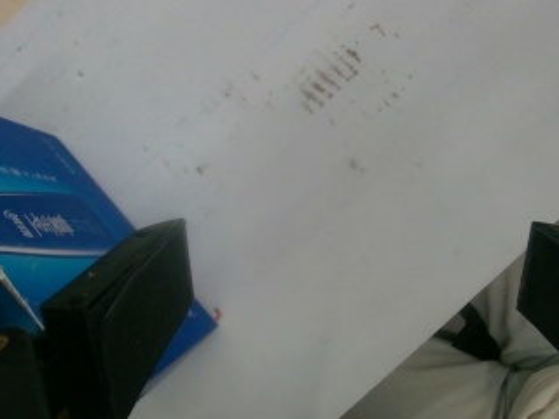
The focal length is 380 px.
the blue carton at column 28, row 219 to pixel column 290, row 170 straight line (millimetres) ... 202
pixel column 402, row 262 depth value (millimetres) ... 338
deeper object, the blue carton at column 28, row 219 vs pixel column 215, row 84 ... pixel column 215, row 84
